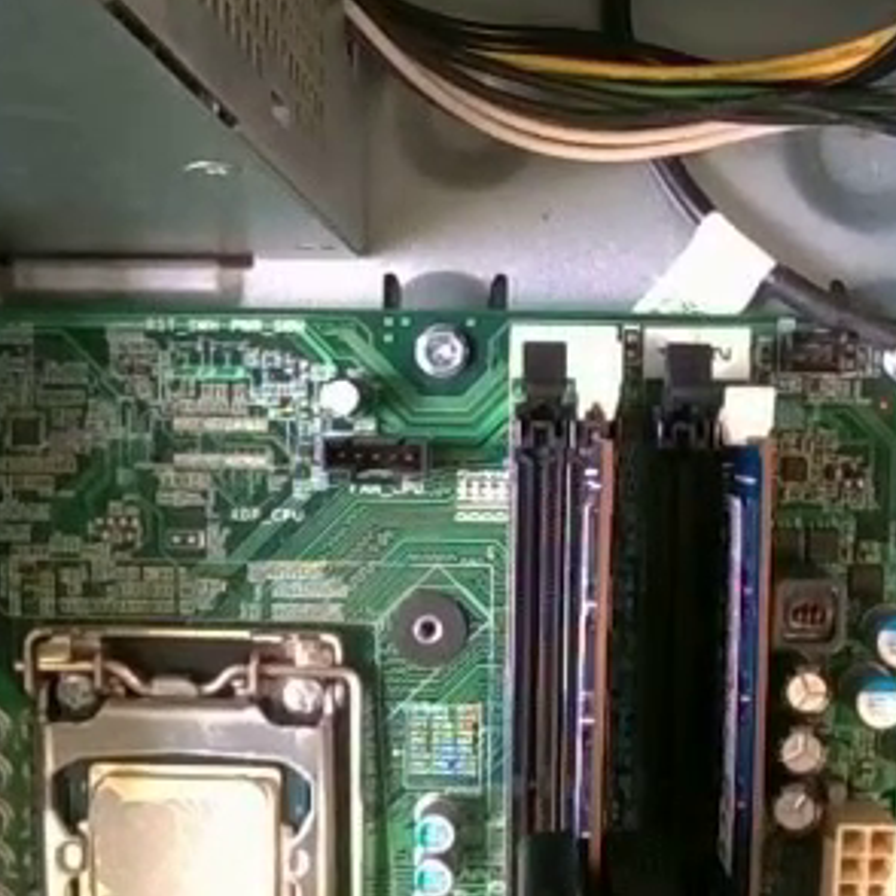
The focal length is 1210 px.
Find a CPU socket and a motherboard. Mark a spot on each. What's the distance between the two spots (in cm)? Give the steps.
CPU socket: pixel (196, 751), depth ≈ 18.9 cm
Motherboard: pixel (7, 678), depth ≈ 19.2 cm
Difference in the image plane ≈ 3.3 cm
Depth difference = 19.2 − 18.9 = 0.3 cm
Straight-line distance = √(difference in the image plane² + depth difference²) = √(3.3² + 0.3²) = 3.3 cm
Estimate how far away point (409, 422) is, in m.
0.189
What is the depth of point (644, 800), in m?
0.169
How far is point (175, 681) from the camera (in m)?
0.189
